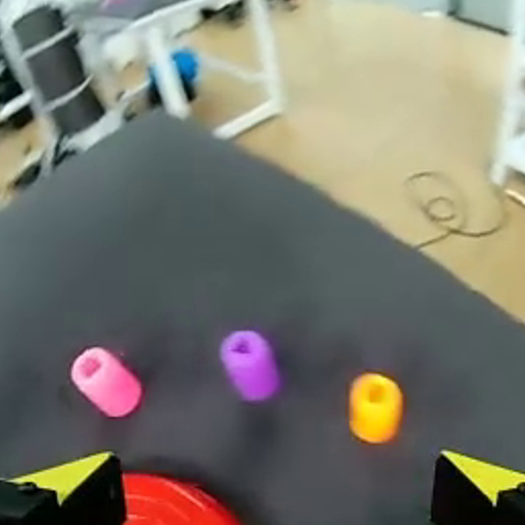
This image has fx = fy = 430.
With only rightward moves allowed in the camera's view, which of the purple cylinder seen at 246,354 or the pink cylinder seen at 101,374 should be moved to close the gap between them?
the pink cylinder

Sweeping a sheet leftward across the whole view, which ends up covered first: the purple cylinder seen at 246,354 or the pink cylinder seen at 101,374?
the purple cylinder

